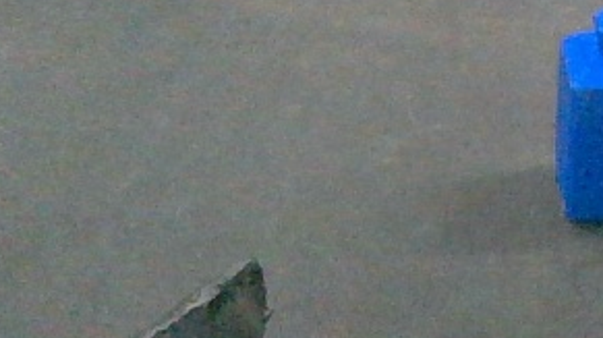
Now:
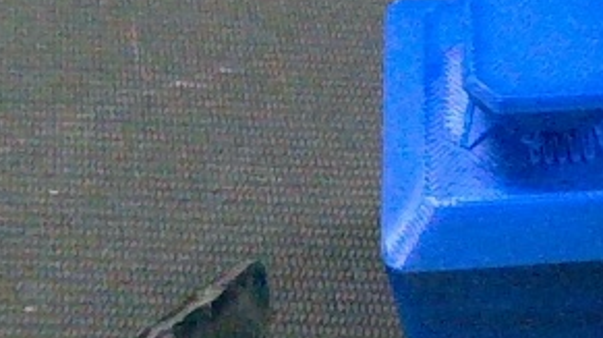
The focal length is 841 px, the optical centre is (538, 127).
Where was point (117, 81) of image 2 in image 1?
[407, 127]
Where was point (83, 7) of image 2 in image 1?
[384, 104]
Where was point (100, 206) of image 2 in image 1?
[409, 165]
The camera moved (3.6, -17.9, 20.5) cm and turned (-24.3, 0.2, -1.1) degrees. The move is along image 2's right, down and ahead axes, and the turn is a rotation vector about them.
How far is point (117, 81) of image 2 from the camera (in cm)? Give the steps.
Same point in image 1: (407, 127)
Lens distortion: small
Without the rotation = (407, 127) rotated by (24.3, -0.2, 1.1) degrees = (395, -256)
Parallax in y = -256 - 81 = -337 px
Pixels from centre = -256 - 127 = -383 px
Depth = (focal length * move down - pixels from centre * move ahead) / parallax = (841 * (-17.9) - (-383) * 20.5) / (-337) = (-15053.9 - (-7851.5)) / (-337) = -7202.4 / (-337) = 21.4 cm
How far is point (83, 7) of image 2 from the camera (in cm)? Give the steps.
Same point in image 1: (384, 104)
Lens distortion: small
Without the rotation = (384, 104) rotated by (24.3, -0.2, 1.1) degrees = (368, -284)
Parallax in y = -284 - 7 = -291 px
Pixels from centre = -284 - 127 = -411 px
Depth = (focal length * move down - pixels from centre * move ahead) / parallax = (841 * (-17.9) - (-411) * 20.5) / (-291) = (-15053.9 - (-8425.5)) / (-291) = -6628.4 / (-291) = 22.8 cm
